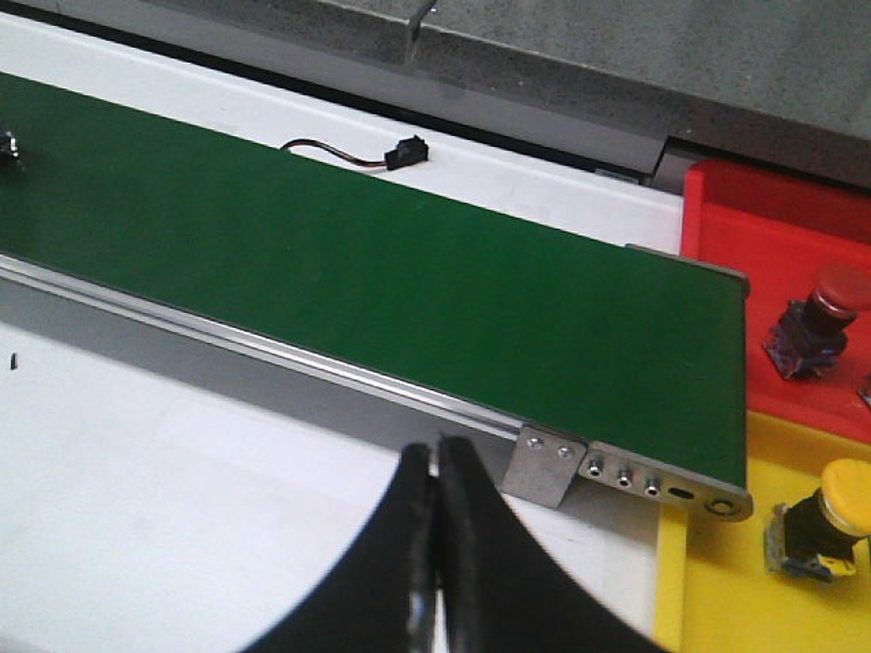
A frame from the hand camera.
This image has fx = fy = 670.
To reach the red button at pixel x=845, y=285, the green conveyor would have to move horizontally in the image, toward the right.
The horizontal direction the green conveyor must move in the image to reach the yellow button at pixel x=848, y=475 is right.
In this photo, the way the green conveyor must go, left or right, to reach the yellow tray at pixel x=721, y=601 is right.
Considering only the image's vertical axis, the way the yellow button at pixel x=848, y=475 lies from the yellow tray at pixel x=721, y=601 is up.
